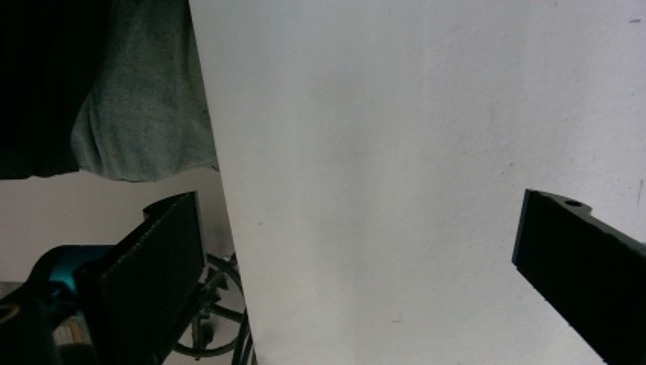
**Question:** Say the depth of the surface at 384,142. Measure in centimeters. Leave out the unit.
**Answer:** 19.3

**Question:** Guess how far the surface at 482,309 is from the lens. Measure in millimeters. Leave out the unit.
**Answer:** 217

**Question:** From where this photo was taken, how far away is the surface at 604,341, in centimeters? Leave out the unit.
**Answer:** 6.9

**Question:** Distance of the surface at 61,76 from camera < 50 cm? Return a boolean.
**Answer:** true

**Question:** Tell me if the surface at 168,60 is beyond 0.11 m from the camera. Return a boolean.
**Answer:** true

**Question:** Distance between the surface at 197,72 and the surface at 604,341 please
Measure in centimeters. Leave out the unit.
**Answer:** 29.3

